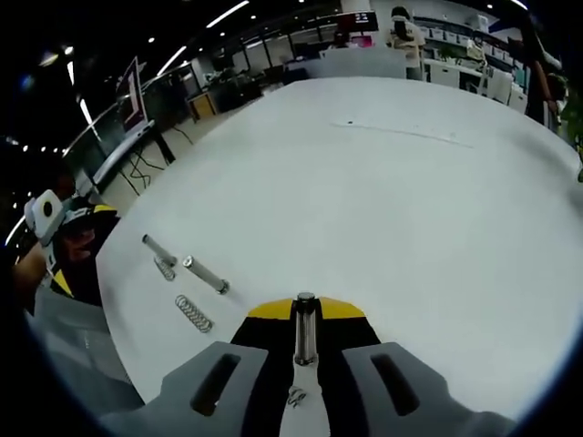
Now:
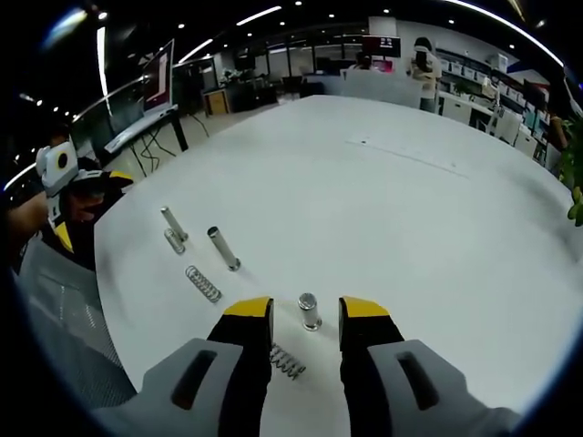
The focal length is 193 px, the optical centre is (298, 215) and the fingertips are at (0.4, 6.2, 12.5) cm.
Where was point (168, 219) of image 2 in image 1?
[152, 247]
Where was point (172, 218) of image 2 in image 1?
[156, 245]
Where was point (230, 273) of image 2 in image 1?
[220, 297]
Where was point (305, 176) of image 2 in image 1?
[292, 171]
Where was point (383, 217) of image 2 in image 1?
[383, 205]
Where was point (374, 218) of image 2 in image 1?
[373, 209]
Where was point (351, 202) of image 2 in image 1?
[344, 194]
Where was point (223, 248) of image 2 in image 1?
[206, 275]
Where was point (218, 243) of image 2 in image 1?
[198, 272]
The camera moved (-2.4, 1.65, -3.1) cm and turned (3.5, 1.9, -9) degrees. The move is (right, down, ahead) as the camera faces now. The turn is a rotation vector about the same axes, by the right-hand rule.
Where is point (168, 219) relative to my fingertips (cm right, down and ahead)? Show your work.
Match in image 1: (152, 247)
Lens distortion: too large to triangulate
Depth by eye ≈ 20.7 cm
Right of the camera ≈ -16.8 cm
Down from the camera ≈ 0.6 cm
From the fingertips = (right, down, depth) − fingertips = (-16.8, 0.6, 20.7) − (0.4, 6.2, 12.5) = (-17.2, -5.6, 8.2) cm
Would the fingertips close on that exact spot? no
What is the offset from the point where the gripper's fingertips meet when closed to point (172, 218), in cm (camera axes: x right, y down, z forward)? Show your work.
Match in image 1: (156, 245)
Lens distortion: too large to triangulate
Depth by eye ≈ 21.2 cm
Right of the camera ≈ -16.4 cm
Down from the camera ≈ 0.3 cm
From the fingertips = (right, down, depth) − fingertips = (-16.4, 0.3, 21.2) − (0.4, 6.2, 12.5) = (-16.8, -5.9, 8.7) cm
Would the fingertips close on that exact spot? no
